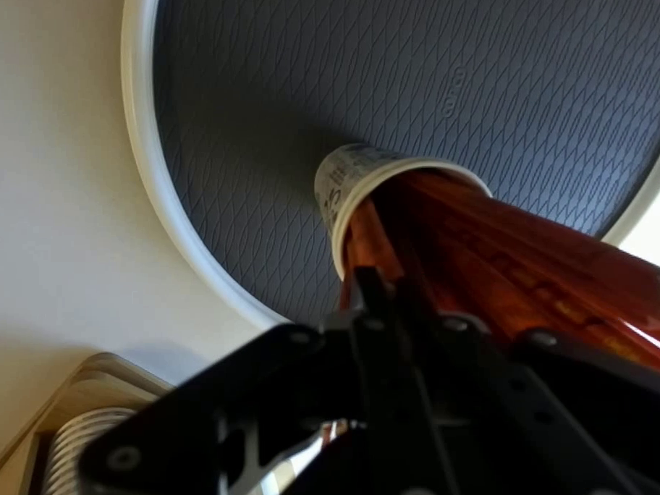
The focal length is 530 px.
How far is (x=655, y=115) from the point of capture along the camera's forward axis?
455 mm

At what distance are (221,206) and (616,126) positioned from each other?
0.323 metres

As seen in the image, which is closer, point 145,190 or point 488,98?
point 145,190

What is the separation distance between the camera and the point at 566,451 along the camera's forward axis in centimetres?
8.1

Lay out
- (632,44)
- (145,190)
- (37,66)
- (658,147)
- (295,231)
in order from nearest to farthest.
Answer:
(37,66), (145,190), (295,231), (632,44), (658,147)

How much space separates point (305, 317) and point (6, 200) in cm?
22.9

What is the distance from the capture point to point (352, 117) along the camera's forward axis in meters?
0.374

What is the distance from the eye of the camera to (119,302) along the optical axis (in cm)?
39.0

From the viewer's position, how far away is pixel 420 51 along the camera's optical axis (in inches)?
14.63

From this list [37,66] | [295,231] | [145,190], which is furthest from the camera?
[295,231]

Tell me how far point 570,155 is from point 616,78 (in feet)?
0.213

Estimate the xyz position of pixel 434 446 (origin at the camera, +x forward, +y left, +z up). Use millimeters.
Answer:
(81, -15, -30)

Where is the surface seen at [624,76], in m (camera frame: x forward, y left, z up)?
(0.431, -0.226, 0.132)

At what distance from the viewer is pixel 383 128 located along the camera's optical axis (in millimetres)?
384

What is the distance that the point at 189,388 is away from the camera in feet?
0.329

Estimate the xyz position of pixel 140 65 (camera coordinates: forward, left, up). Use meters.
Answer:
(0.314, 0.115, 0.111)

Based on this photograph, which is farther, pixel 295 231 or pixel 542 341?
pixel 295 231

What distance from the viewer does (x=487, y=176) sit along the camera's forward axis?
427 millimetres

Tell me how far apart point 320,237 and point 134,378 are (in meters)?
0.182

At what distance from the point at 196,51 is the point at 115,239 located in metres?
0.143

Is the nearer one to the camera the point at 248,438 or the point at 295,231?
the point at 248,438

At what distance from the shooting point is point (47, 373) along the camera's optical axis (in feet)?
1.295
